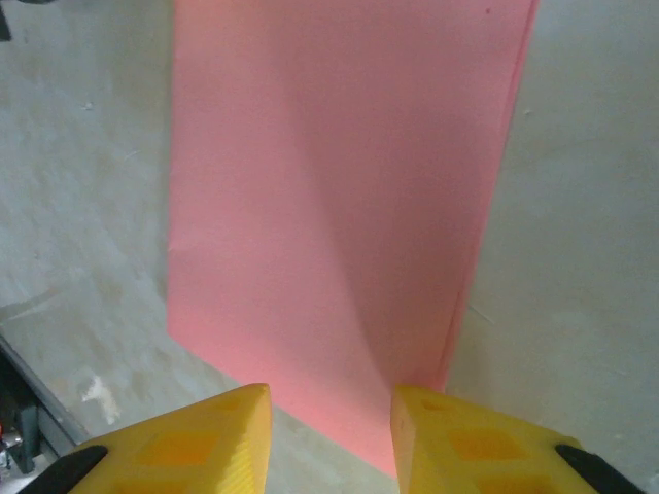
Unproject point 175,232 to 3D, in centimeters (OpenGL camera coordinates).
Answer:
(-5.2, 0.7, -13.7)

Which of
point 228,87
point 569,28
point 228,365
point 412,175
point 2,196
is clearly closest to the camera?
point 569,28

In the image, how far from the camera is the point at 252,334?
12.4 cm

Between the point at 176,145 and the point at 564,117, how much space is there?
10.8 centimetres

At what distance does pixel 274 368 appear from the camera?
0.121 meters

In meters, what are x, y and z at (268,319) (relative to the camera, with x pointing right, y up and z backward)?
(-0.018, -0.020, -0.119)

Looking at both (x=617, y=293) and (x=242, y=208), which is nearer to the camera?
(x=617, y=293)

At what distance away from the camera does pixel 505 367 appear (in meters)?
0.081

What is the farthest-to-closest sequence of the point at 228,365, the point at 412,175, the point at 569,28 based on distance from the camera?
the point at 228,365 > the point at 412,175 > the point at 569,28

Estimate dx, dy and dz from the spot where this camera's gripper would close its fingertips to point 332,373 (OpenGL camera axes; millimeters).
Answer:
(0, 3, -15)

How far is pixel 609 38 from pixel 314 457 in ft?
0.392

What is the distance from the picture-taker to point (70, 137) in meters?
0.169

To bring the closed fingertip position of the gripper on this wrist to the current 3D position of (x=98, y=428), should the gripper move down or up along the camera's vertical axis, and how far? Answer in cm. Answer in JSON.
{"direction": "down", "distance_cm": 5.9}

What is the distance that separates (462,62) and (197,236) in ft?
0.305

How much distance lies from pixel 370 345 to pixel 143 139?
10.4 cm

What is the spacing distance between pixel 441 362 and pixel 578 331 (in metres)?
0.028

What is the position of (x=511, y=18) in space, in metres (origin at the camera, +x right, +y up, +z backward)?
(0.031, 0.040, -0.069)

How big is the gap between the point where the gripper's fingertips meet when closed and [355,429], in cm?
2.0

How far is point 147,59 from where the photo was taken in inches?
5.06

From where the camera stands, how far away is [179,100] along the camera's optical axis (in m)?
0.123

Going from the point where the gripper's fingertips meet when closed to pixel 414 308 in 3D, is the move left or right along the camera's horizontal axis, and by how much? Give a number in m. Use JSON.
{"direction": "right", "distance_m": 0.018}

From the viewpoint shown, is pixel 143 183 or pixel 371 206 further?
pixel 143 183

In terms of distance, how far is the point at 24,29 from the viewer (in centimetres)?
17.4

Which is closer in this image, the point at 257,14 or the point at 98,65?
the point at 257,14

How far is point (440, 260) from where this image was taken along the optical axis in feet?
0.278

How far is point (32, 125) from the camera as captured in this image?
18.8 cm

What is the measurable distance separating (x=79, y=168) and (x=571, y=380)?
0.188 metres
